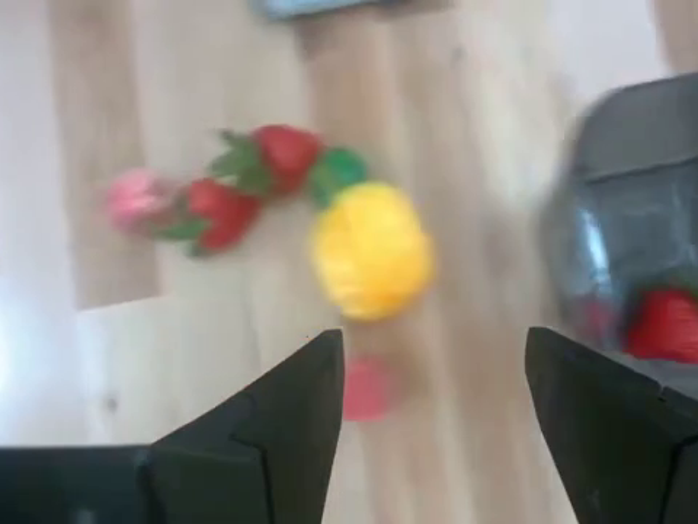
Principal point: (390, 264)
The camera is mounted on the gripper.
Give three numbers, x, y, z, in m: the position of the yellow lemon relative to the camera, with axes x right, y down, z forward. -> (-0.008, -0.008, 0.185)
